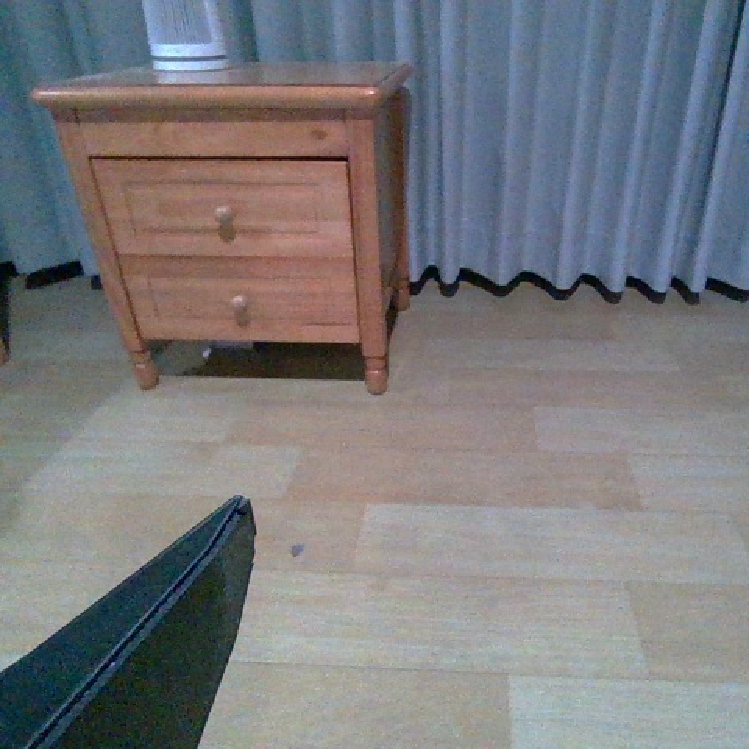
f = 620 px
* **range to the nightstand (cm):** 88.9
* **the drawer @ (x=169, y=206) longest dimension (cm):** 36.6
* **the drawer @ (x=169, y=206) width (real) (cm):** 13.7
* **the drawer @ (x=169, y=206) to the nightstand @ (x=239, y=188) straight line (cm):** 11.3
